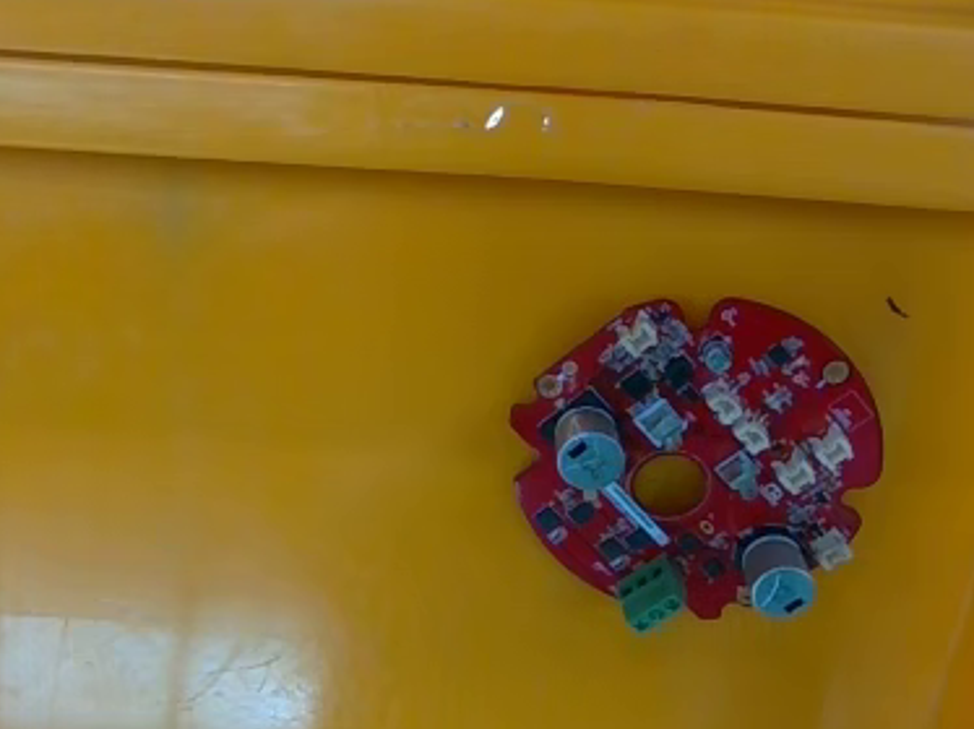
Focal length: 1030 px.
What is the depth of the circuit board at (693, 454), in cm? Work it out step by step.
Real size ≈ 9.0 cm
Edge pixels: (533, 522), (864, 382)
Apparent size = sqrt((864 - 533)^2 + (522 - 382)^2) = 359 px
Distance = focal length * real size / apparent size = 1030 * 9.0 / 359 = 25.8 cm
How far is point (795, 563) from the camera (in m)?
0.259
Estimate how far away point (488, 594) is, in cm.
28.5
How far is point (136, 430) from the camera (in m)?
0.265
